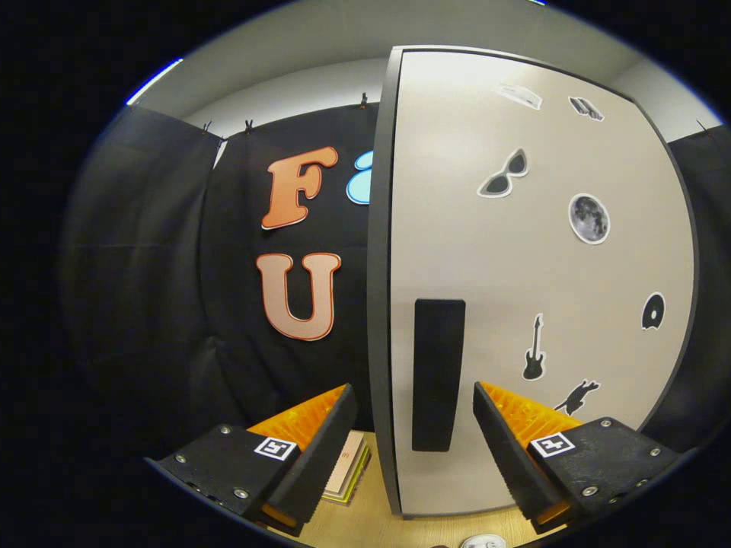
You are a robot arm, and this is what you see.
depth from camera for the round moon at pixel (x=589, y=218)
[inches] 5.3
What's the camera depth reading for the electric guitar at pixel (x=534, y=348) in inches? 5.8
Need depth of point (x=585, y=266) from the camera. [inches] 5.4
